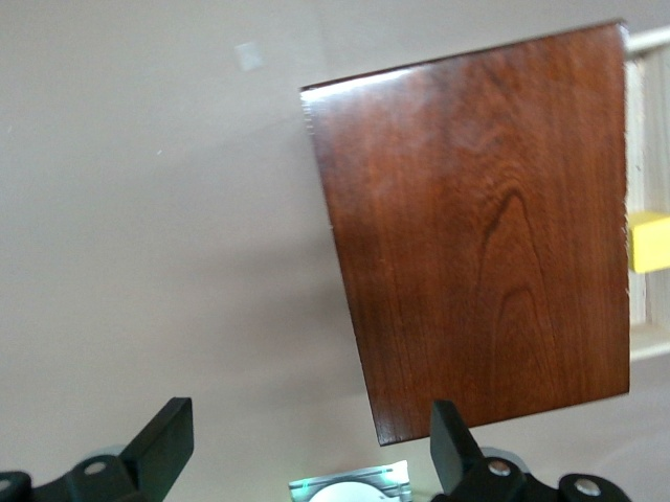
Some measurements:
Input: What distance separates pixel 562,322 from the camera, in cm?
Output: About 38 cm.
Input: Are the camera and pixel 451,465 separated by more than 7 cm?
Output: yes
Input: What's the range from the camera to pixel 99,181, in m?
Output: The depth is 0.53 m.
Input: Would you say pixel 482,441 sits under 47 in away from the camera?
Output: yes
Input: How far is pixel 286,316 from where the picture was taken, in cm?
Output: That's 59 cm.
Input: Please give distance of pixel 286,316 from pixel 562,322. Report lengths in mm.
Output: approx 356 mm
